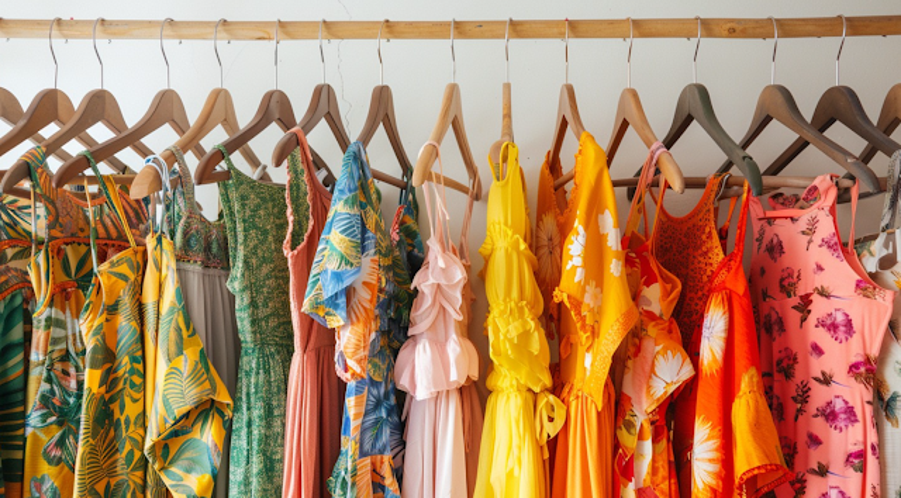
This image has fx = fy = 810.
Q: I'm curious how long the metal hanger hook seen at (52,52) is. [cm] No need to be exact. Use a full sentence.
A: At its longest, the metal hanger hook seen at (52,52) measures roughly 10 centimeters.
Q: What's the depth of the metal hanger hook seen at (52,52) in this frame (cm)? No need to be exact. Use a full sentence.
A: From where the picture was taken, the metal hanger hook seen at (52,52) is about 110 centimeters away.
